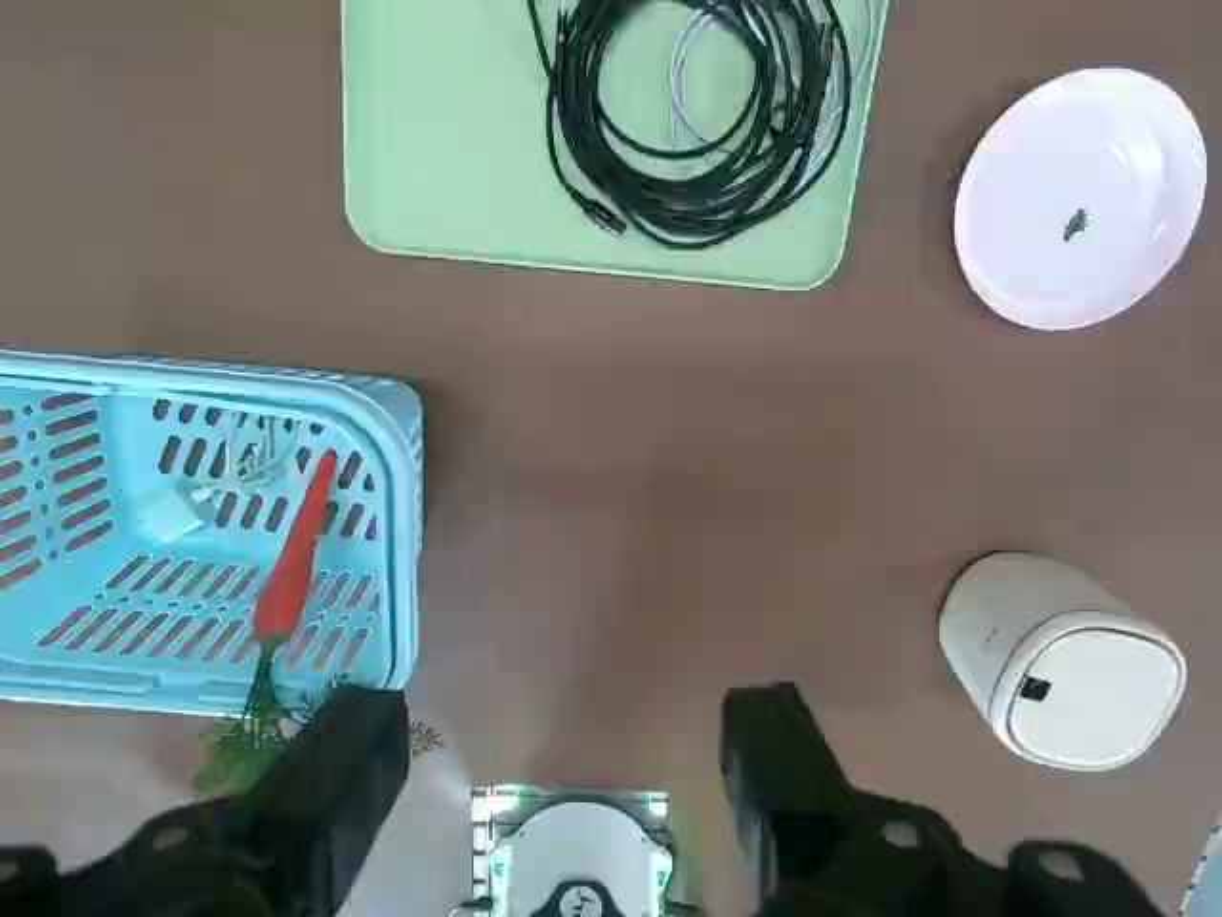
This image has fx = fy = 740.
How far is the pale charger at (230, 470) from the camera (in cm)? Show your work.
Actual size ≈ 14.6 cm
Edges: (153, 541), (276, 429)
Apparent size = √((276 − 153)² + (541 − 429)²) = 166 px
Depth = focal length × actual size ÷ apparent size = 740 × 14.6 ÷ 166 = 65.1 cm
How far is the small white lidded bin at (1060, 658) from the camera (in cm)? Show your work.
Actual size ≈ 13.9 cm
Edges: (1001, 738), (1104, 591)
Apparent size = √((1104 − 1001)² + (738 − 591)²) = 179 px
Depth = focal length × actual size ÷ apparent size = 740 × 13.9 ÷ 179 = 57.5 cm
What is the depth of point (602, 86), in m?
0.531
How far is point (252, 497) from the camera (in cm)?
63.5
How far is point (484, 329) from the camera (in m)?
0.588
